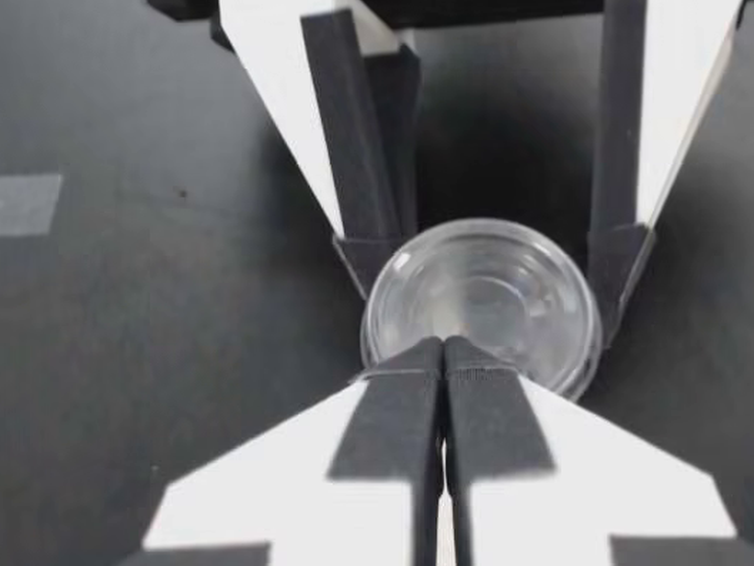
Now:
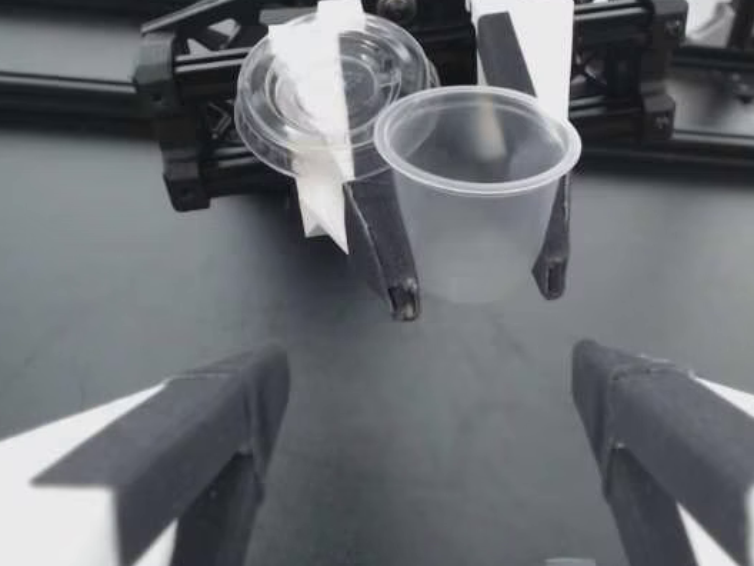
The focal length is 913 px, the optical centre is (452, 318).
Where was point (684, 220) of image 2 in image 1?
out of view
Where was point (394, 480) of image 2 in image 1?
[593, 56]
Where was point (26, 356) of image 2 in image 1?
out of view
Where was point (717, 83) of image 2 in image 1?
out of view
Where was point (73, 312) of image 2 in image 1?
out of view
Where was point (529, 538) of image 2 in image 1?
out of view
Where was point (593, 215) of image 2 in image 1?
out of view
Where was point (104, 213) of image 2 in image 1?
out of view
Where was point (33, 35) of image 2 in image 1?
out of view
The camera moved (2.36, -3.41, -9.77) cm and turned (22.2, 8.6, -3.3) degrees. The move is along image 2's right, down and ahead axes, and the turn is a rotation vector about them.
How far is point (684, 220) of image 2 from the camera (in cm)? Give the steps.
Same point in image 1: out of view, so can't triangulate
Depth by eye: about 53.2 cm
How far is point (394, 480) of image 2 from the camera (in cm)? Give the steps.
Same point in image 1: (593, 56)
Lens distortion: small
Without the rotation = (593, 56) rotated by (-22.2, -8.6, 3.3) degrees = (455, 423)
Shift in x = 455 - 394 = 61 px
Pixels from centre = 455 - 452 = 3 px
Depth = (focal length * move right - pixels from centre * move ahead) / shift = (913 * 2.36 - 3 * (-9.77)) / 61 = (2154.68 - (-29.31)) / 61 = 2183.99 / 61 = 35.8 cm
